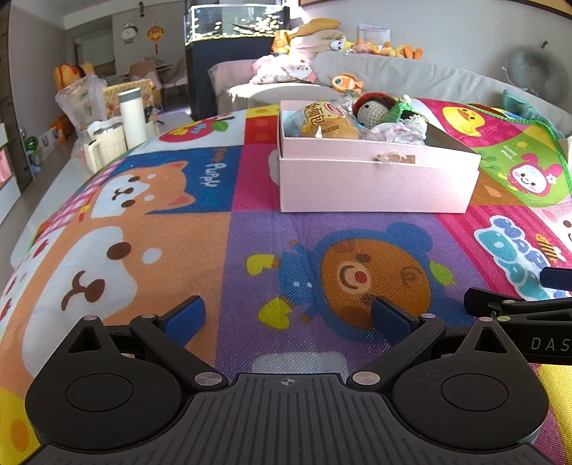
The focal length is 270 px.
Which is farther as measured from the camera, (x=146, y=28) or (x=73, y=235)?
(x=146, y=28)

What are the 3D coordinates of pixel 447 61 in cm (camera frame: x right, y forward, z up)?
(86.4, 102.0, 94.5)

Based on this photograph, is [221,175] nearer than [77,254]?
No

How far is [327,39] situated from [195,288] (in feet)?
6.751

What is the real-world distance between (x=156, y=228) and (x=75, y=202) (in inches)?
7.05

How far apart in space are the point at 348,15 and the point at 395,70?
2.748ft

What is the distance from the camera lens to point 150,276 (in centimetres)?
17.0

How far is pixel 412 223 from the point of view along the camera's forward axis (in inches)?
8.93

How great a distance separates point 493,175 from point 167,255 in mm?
479

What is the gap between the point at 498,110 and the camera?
50.8 centimetres

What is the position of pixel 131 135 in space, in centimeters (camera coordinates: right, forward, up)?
(-41.3, 58.7, 26.9)

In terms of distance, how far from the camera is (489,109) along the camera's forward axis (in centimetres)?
47.8

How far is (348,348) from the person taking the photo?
0.133 metres

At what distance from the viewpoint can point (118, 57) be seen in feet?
11.439

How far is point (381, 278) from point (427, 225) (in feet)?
0.305

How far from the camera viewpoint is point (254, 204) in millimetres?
249

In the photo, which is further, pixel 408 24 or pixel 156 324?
pixel 408 24

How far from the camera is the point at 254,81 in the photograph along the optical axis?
1675mm

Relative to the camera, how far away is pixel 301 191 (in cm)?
22.3

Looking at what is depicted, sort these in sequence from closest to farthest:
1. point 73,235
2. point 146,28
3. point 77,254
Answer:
point 77,254
point 73,235
point 146,28

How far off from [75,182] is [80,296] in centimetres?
68.1

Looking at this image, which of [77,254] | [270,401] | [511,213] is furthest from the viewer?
[511,213]

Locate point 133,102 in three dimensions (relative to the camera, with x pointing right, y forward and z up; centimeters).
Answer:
(-39.3, 54.1, 34.3)
